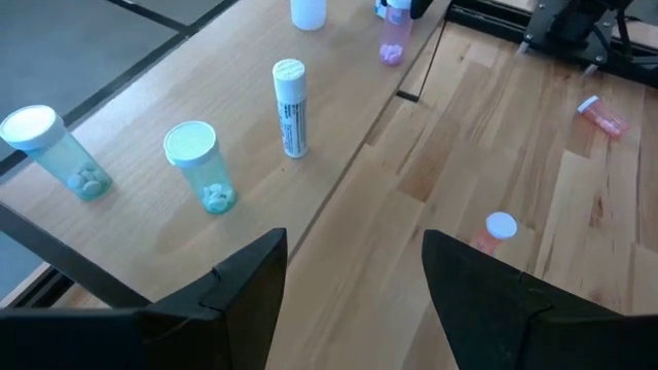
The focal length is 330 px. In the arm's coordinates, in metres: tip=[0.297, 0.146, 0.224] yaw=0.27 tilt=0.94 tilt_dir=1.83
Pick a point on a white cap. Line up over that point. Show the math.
White cap: at (33, 128)
Spot straight below the gripper: (338, 351)
Offset right in the image ≈ -0.164 m
Offset up in the image ≈ 0.074 m
Image right, in the arm's axes = (cos(yaw), sin(yaw)) = (cos(0.27), sin(0.27)) = (0.964, 0.267)
Image up, in the arm's axes = (-sin(yaw), cos(yaw)) = (-0.267, 0.964)
Move = offset right × image right + offset up × image up = -0.164 × (0.964, 0.267) + 0.074 × (-0.267, 0.964) = (-0.178, 0.028) m
New position = tip + move = (0.297, 0.146) + (-0.178, 0.028) = (0.119, 0.174) m
Distance to move = √((-0.178)² + 0.028²) = 0.180 m
Already lined up (within 0.02 m)? 0.180 ≥ 0.02, so no
